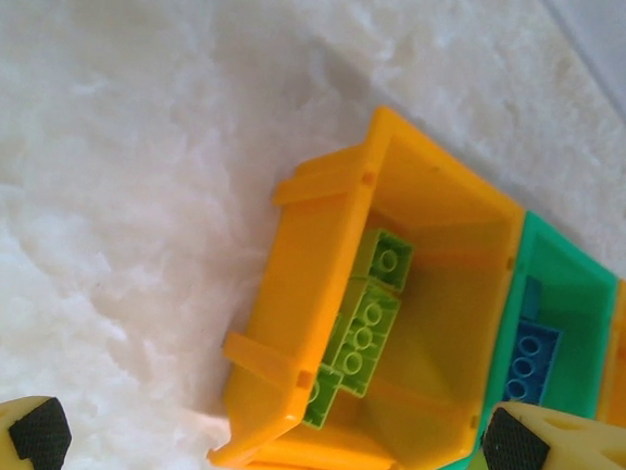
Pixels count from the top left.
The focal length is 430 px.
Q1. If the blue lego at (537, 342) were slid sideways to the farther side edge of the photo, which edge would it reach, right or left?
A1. left

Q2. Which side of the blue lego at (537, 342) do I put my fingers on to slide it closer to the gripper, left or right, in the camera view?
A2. right

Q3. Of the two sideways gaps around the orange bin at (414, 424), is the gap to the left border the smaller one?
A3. no

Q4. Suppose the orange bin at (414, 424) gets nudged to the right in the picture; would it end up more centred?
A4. no

